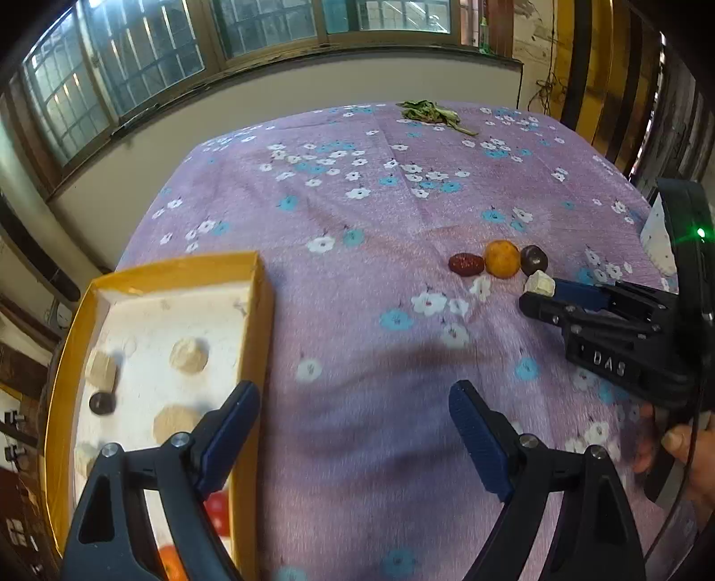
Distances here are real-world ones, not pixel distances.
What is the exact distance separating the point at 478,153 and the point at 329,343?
1.129 ft

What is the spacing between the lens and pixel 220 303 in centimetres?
22.1

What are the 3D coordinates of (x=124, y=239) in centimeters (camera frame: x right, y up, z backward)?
(-144.4, 43.3, -124.8)

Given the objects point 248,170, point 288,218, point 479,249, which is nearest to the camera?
point 479,249

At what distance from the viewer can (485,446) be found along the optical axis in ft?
0.251

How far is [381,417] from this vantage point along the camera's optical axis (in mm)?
163

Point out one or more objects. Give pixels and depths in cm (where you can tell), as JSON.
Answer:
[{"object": "dark round fruit", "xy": [102, 402]}, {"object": "yellow box", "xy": [264, 313], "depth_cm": 19.2}, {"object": "small orange fruit", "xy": [172, 563]}]

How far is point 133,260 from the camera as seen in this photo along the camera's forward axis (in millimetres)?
282

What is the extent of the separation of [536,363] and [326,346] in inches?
6.12

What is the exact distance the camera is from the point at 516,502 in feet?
0.155

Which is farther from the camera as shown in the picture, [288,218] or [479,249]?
[288,218]

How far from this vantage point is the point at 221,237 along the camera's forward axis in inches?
10.88

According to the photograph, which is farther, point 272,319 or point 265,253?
point 265,253

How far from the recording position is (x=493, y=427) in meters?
0.079

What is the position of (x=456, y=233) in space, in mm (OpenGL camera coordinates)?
(96, 68, -234)

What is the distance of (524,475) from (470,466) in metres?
0.099

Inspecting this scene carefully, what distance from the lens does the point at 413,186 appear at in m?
0.283

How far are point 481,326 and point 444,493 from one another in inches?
4.70
